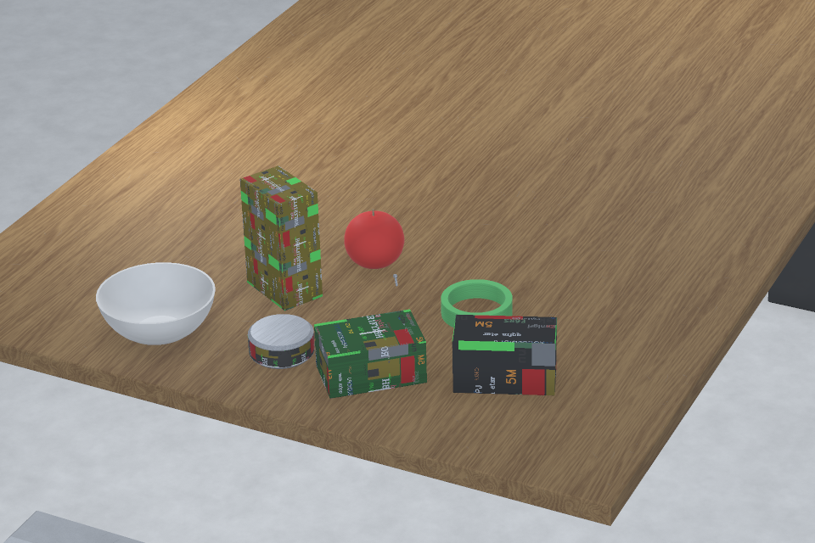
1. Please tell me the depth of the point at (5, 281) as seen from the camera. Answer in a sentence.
It's 3.1 meters away.
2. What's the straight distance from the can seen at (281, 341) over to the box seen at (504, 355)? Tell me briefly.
Roughly 0.3 meters in a straight line.
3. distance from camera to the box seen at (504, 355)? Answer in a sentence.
It's 2.8 meters away.
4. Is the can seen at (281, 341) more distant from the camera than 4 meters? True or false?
False.
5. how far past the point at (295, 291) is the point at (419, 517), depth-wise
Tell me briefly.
About 0.7 meters further away.
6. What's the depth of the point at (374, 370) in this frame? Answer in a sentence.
It's roughly 2.8 meters from the lens.
